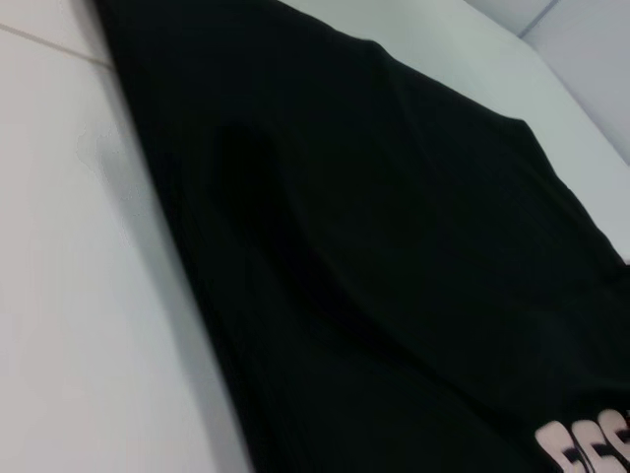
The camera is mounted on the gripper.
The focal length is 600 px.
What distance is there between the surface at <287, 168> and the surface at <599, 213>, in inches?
18.9 inches
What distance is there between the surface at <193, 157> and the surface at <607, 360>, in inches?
13.0 inches
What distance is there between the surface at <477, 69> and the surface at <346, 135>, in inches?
16.6 inches
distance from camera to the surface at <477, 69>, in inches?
30.3 inches
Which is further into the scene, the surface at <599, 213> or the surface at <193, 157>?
the surface at <599, 213>
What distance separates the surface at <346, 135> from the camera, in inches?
16.7 inches
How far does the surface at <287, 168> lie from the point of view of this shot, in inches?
13.4 inches
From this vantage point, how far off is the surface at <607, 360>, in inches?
17.1 inches
